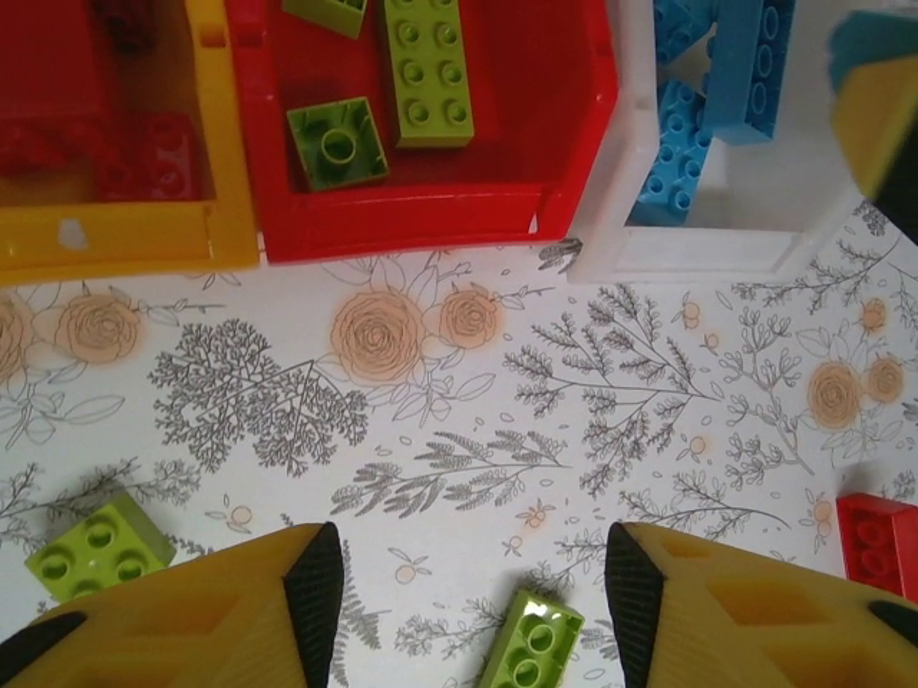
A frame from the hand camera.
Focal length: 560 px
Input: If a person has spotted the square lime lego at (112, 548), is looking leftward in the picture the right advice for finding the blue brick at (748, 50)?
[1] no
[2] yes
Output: [1]
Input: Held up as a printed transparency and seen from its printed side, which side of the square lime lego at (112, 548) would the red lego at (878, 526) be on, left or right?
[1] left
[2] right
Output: [2]
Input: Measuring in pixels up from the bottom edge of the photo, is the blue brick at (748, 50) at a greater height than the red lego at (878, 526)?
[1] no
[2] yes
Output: [2]
